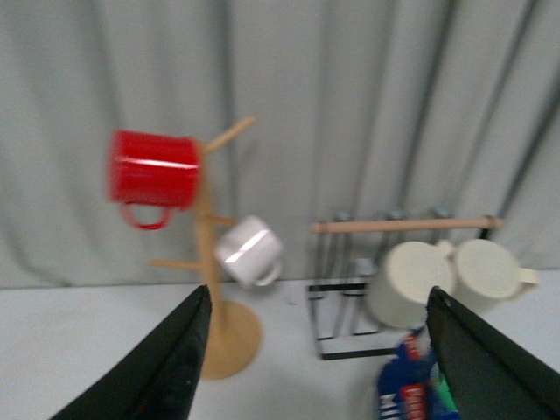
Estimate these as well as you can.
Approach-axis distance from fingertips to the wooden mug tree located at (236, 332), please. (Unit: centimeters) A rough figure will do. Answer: about 26 cm
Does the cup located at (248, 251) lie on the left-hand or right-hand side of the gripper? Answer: left
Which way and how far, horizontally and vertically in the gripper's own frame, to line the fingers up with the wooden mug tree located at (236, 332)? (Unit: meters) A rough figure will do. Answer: 0.07 m left; 0.32 m down
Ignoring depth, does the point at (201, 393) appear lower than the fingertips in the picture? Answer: yes
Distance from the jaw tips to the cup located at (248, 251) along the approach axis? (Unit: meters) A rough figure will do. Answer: about 0.26 m
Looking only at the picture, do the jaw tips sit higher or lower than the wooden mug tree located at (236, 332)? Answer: higher
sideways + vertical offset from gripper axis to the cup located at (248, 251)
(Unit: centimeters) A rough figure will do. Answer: 5 cm left; 17 cm down
